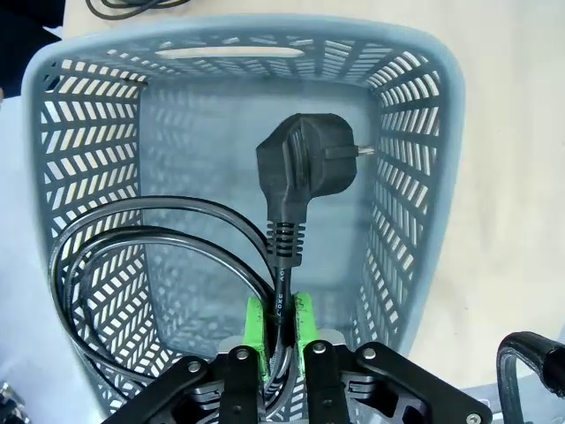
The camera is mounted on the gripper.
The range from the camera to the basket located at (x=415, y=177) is 0.15 m.
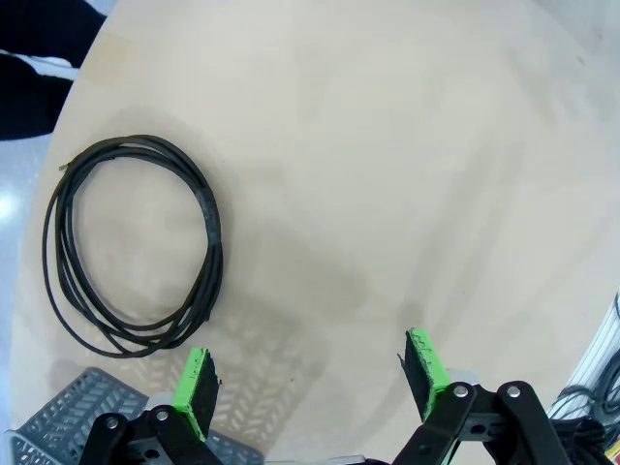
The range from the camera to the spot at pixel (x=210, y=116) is 0.24 m.
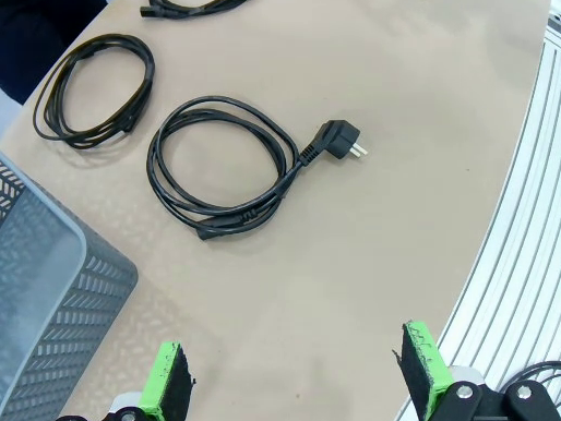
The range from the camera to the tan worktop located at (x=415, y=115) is 0.43 m.
